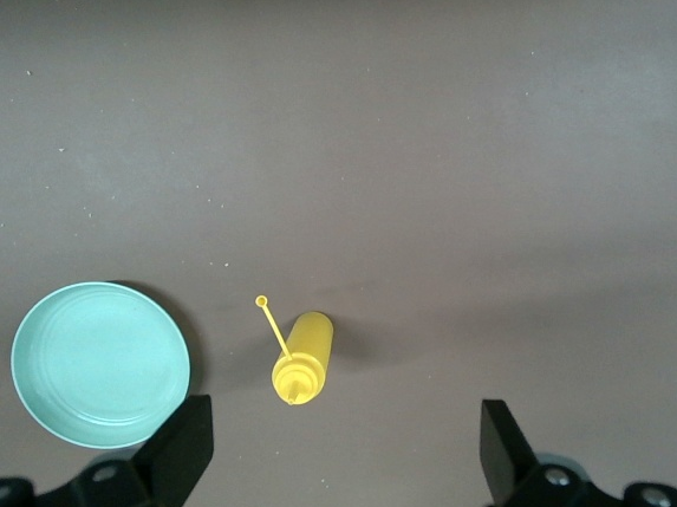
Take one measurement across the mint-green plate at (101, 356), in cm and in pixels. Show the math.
Physical size ~ 19.3 cm
Edge pixels: (43, 424), (155, 303)
Size in the image = sqrt((155 - 43)**2 + (424 - 303)**2) = 165 px
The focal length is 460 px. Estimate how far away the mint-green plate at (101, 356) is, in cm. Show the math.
Distance from the camera = focal length * physical size / size in the image = 460 * 19.3 / 165 = 53.8 cm
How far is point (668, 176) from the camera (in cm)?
54.1
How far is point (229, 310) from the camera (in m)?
0.541
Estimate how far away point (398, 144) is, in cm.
52.5
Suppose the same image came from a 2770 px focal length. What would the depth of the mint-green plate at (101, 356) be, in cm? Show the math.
Distance from the camera = focal length * physical size / size in the image = 2770 * 19.3 / 165 = 324.0 cm
